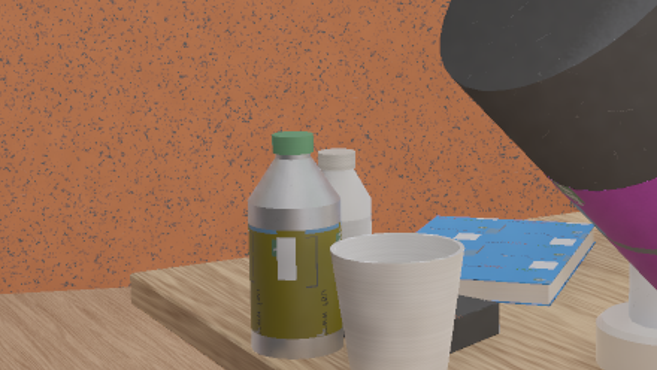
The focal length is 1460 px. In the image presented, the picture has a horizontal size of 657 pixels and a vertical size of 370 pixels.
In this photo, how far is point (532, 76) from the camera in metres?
0.341

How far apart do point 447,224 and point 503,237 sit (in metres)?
0.078

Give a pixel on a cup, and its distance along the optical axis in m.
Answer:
[397, 309], 0.947 m

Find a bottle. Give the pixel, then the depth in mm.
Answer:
[294, 255], 1041 mm

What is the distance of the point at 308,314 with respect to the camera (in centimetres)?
105.0

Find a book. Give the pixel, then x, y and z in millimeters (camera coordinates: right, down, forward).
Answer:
(515,257), at (162, 63, 1261)

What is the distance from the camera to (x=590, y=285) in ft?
4.053

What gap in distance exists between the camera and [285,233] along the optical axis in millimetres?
1038

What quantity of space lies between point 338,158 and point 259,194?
0.121 metres

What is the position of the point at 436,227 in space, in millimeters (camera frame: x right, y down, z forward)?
(103, 40, 1384)

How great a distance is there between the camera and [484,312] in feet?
3.560

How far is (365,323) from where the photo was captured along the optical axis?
3.143ft

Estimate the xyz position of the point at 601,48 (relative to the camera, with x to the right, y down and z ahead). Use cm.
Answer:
(6.2, -3.1, 32.9)

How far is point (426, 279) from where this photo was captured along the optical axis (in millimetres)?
944

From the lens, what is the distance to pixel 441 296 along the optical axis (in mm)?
955
